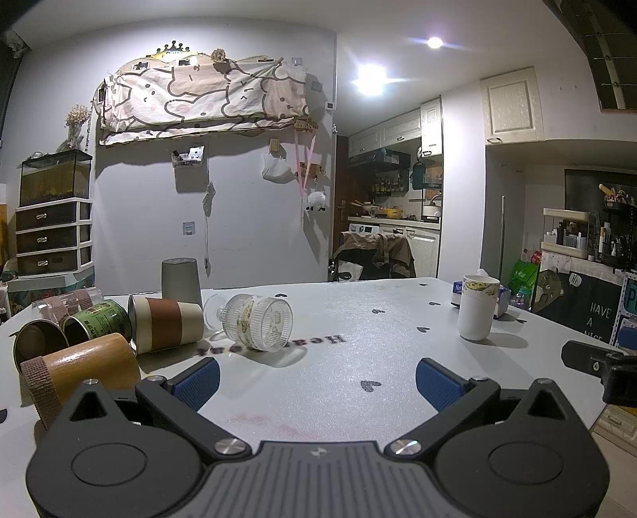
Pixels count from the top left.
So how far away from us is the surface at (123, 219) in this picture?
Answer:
approx. 1.075 meters
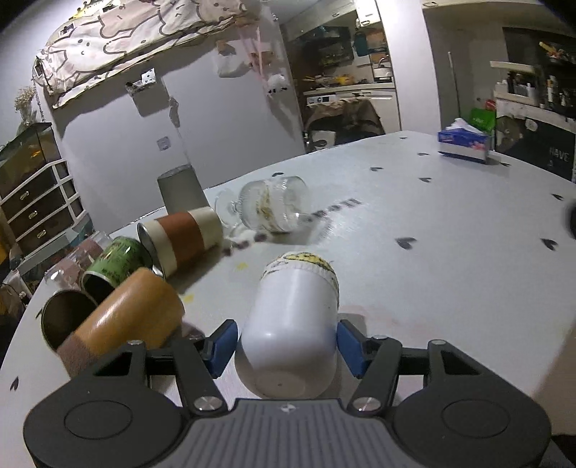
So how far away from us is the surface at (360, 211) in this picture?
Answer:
approx. 0.374 meters
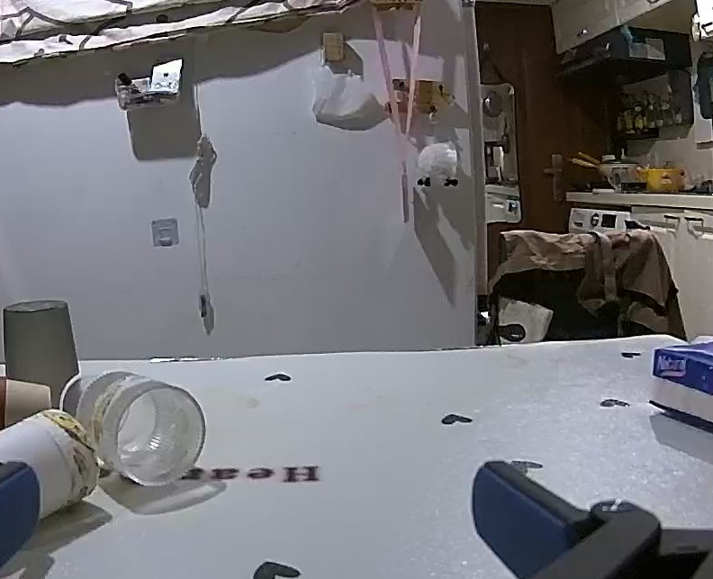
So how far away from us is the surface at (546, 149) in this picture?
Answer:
approx. 3.549 meters
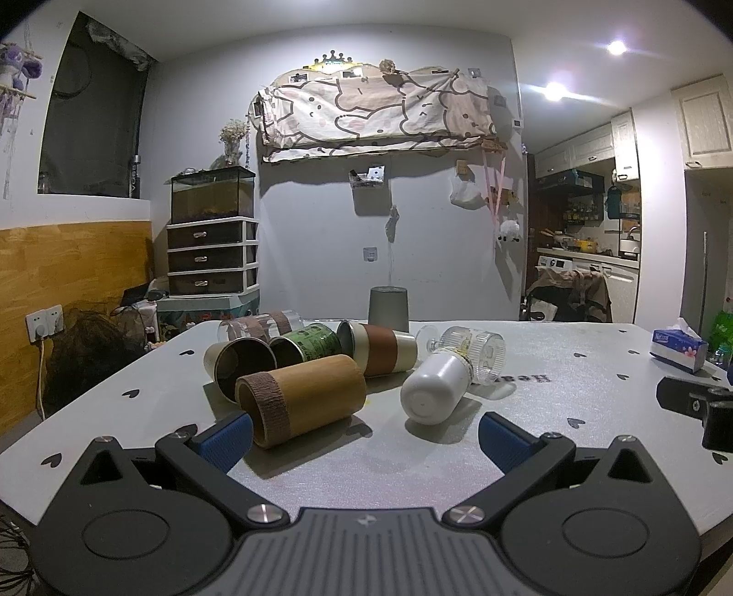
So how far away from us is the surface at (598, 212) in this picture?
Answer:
approx. 2.571 meters
